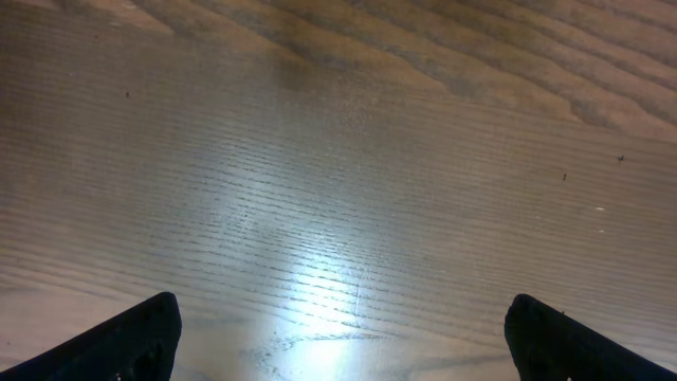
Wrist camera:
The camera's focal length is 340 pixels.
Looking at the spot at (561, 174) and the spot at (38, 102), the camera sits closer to the spot at (38, 102).
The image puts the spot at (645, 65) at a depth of 21.3 cm.
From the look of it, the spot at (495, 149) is 22.4 cm from the camera.
